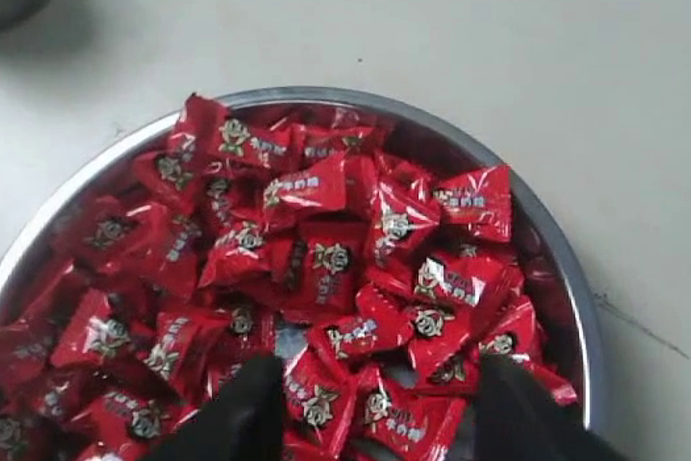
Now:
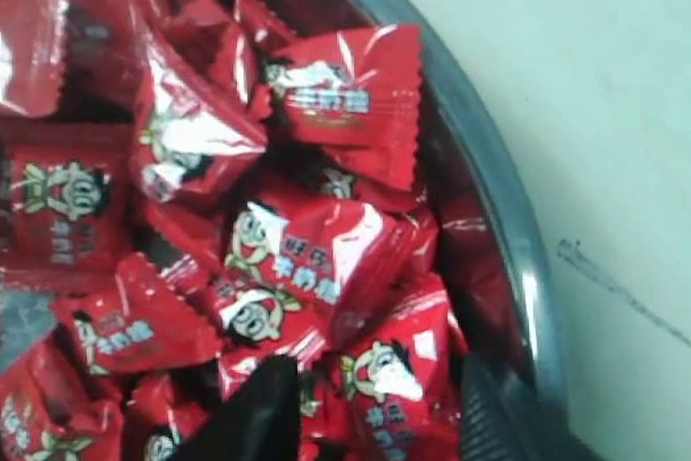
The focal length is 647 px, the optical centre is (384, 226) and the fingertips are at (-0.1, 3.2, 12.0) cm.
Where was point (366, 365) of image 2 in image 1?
[492, 347]
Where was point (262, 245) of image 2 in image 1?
[435, 278]
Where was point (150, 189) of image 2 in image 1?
[380, 249]
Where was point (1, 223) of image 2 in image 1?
[289, 282]
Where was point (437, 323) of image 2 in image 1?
[530, 321]
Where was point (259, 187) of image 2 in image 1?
[431, 252]
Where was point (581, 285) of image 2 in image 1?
[610, 319]
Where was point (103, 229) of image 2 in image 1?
[345, 282]
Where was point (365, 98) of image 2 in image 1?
[483, 200]
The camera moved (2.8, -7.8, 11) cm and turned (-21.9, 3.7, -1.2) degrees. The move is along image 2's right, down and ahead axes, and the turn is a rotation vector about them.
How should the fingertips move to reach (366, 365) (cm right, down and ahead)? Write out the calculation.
Match in image 1: (492, 347)
Lens distortion: small
With the camera's turn undone = (492, 347) rotated by (21.9, -3.7, 1.2) degrees = (449, 98)
Parallax in y = 98 − 365 = -267 px
Pixels from centre = 98 − 226 = -128 px
Depth = (focal length × move down − pixels from centre × move ahead) / parallax = (647 × (-7.8) − (-128) × 11) / (-267) = (-5046.6 − (-1408)) / (-267) = -3638.6 / (-267) = 13.6 cm
Right of the camera = (x − centre x) × depth / focal length = (366 − 384) × 13.6 / 647 = -0.4 cm
Down from the camera = (y − centre y) × depth / focal length = (365 − 226) × 13.6 / 647 = 2.9 cm
Offset = (right, down, depth) − fingertips = (-0.4, 2.9, 13.6) − (-0.1, 3.2, 12.0) = (-0.3, -0.3, 1.6) cm
Between the fingers? no
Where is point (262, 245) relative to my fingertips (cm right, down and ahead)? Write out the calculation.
Match in image 1: (435, 278)
Lens distortion: small
With the camera's turn undone = (435, 278) rotated by (21.9, -3.7, 1.2) degrees = (395, 25)
Parallax in y = 25 − 245 = -220 px
Pixels from centre = 25 − 226 = -201 px
Depth = (focal length × move down − pixels from centre × move ahead) / parallax = (647 × (-7.8) − (-201) × 11) / (-220) = (-5046.6 − (-2211)) / (-220) = -2835.6 / (-220) = 12.9 cm
Right of the camera = (x − centre x) × depth / focal length = (262 − 384) × 12.9 / 647 = -2.4 cm
Down from the camera = (y − centre y) × depth / focal length = (245 − 226) × 12.9 / 647 = 0.4 cm
Offset = (right, down, depth) − fingertips = (-2.4, 0.4, 12.9) − (-0.1, 3.2, 12.0) = (-2.3, -2.8, 0.9) cm
Between the fingers? no
